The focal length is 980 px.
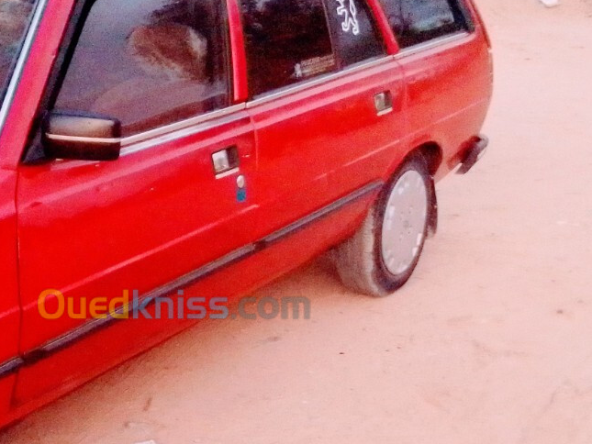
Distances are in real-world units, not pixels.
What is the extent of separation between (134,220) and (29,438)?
100 cm

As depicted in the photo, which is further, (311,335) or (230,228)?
(311,335)

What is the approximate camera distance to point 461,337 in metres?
4.50

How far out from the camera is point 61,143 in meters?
2.54

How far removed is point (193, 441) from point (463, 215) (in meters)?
3.21

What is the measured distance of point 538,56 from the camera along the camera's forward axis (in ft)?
42.3

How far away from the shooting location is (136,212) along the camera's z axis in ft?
9.57

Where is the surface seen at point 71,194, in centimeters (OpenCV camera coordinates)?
(-62, -8, 267)

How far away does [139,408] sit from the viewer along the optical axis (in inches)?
143

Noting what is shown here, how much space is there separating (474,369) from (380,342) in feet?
1.39

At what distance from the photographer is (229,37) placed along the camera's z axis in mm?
3344

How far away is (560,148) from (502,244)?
8.38 feet

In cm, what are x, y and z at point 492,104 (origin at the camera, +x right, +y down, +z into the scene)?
(182, -109, 971)

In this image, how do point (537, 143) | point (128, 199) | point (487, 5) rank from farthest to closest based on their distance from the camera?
point (487, 5) > point (537, 143) > point (128, 199)

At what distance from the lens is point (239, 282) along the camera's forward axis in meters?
3.60

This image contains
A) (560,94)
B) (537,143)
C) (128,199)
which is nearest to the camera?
(128,199)

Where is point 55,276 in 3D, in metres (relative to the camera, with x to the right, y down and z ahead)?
(-0.67, 0.15, 2.67)

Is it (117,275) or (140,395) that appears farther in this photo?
(140,395)

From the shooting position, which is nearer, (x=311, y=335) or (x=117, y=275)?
(x=117, y=275)

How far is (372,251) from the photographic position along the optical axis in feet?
15.1

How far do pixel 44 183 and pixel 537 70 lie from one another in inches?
392

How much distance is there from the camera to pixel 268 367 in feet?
13.3

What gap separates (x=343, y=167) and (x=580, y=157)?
4.22 meters
